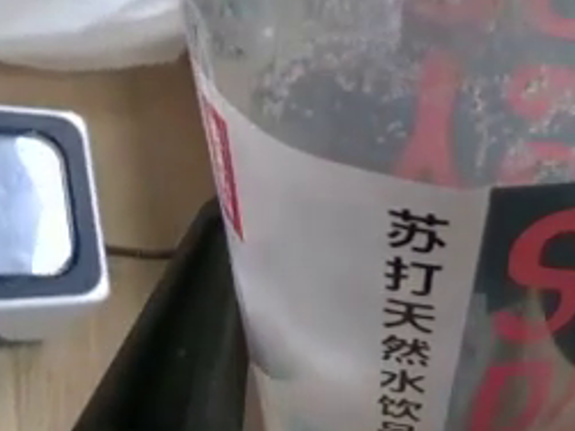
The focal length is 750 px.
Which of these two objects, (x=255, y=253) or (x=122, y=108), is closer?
(x=255, y=253)

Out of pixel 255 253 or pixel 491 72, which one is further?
pixel 255 253

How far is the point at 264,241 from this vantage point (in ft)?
0.259

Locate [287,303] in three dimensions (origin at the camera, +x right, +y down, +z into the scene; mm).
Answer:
(0, 10, 83)

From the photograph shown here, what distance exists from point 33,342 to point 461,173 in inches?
13.75

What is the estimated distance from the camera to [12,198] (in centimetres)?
32.4

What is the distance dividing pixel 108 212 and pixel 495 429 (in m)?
0.362

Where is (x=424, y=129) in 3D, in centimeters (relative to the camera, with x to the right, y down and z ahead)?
(1.1, -0.7, 6.0)

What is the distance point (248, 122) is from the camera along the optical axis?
0.222 feet

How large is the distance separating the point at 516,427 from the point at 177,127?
1.376 ft

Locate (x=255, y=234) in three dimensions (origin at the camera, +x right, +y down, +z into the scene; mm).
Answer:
(-3, 2, 80)

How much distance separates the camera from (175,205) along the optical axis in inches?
18.27

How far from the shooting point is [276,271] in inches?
3.17

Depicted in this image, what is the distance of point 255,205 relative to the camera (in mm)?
75

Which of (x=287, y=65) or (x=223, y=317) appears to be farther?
(x=223, y=317)

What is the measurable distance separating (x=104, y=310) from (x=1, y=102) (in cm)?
12.3

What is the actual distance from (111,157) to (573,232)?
402 millimetres

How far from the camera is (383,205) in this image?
0.064 meters

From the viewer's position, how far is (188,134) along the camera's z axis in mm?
494

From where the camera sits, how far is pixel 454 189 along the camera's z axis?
0.197 ft

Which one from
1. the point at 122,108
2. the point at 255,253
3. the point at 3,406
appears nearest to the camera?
the point at 255,253

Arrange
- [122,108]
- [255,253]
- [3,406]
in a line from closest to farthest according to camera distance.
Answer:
[255,253] < [3,406] < [122,108]

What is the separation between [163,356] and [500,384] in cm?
4.1
